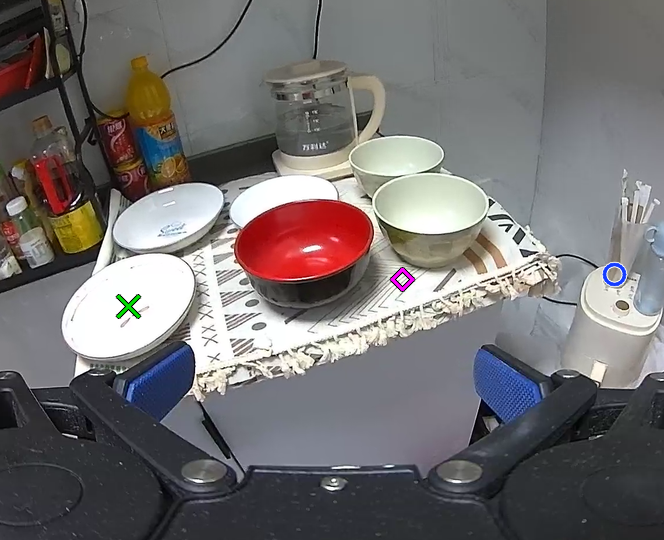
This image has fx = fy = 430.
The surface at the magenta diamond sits fifty-three centimetres from the camera.
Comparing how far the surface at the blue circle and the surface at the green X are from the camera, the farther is the surface at the blue circle.
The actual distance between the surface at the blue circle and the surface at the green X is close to ninety-one centimetres.
